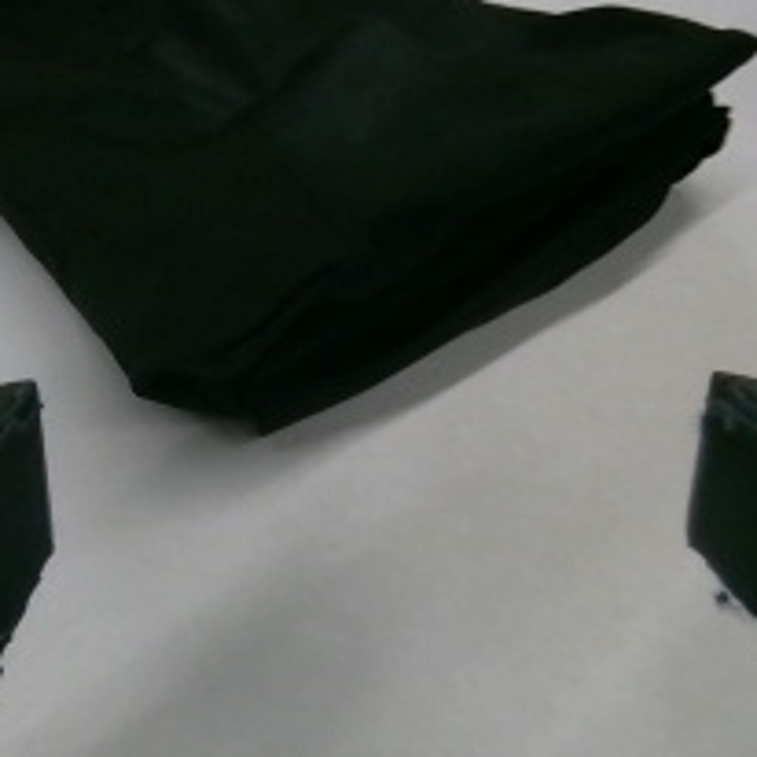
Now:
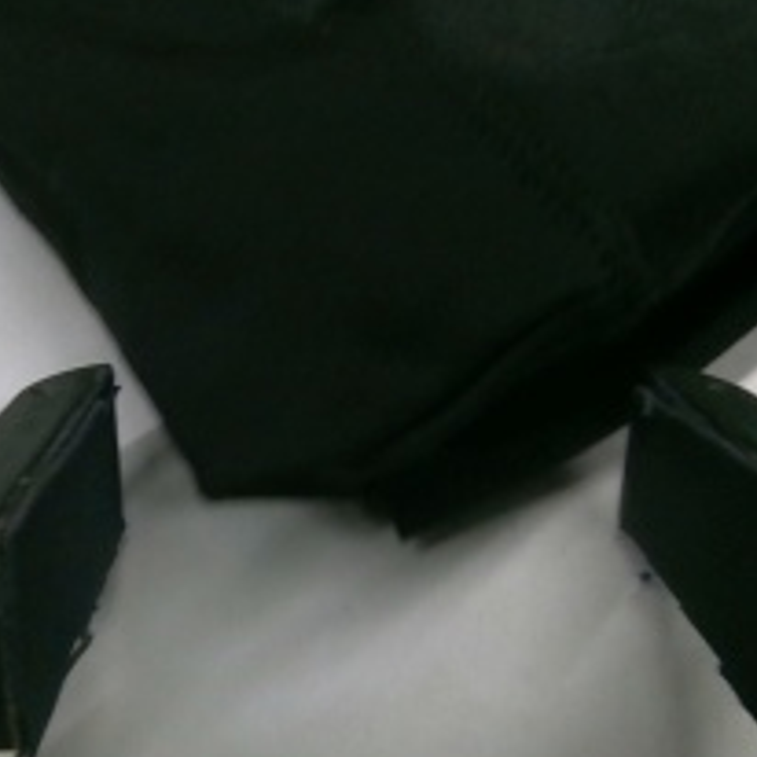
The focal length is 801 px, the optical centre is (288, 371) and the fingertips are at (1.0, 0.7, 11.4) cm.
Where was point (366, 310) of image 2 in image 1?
[223, 278]
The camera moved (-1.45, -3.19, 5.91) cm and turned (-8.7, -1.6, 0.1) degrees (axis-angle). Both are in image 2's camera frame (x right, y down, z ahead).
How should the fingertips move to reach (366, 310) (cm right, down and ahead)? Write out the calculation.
Match in image 1: (223, 278)
Lens distortion: small
Corrected for the turn = (223, 278) rotated by (8.7, 1.6, -0.1) degrees = (244, 152)
Shift in y = 152 - 310 = -158 px
Pixels from centre = 152 - 371 = -219 px
Depth = (focal length · move down - pixels from centre · move ahead) / shift = (801 · (-3.19) - (-219) · 5.91) / (-158) = (-2555.19 - (-1294.29)) / (-158) = -1260.9 / (-158) = 8.0 cm
Right of the camera = (x - centre x) · depth / focal length = (366 - 288) · 8.0 / 801 = 0.8 cm
Down from the camera = (y - centre y) · depth / focal length = (310 - 371) · 8.0 / 801 = -0.6 cm
From the fingertips = (right, down, depth) - fingertips = (0.8, -0.6, 8.0) - (1.0, 0.7, 11.4) = (-0.2, -1.3, -3.4) cm
Between the fingers? no
